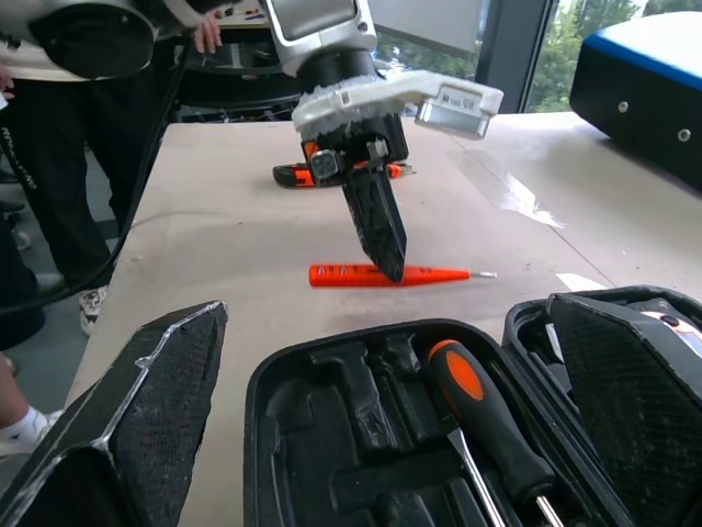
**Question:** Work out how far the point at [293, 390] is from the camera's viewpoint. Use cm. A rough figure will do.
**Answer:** Its depth is about 22 cm.

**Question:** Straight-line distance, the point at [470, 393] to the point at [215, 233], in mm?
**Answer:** I'd say 251 mm.

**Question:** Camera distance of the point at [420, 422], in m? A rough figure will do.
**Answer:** Approximately 0.21 m.

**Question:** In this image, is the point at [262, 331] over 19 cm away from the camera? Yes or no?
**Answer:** yes

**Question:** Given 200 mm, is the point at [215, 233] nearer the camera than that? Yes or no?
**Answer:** no

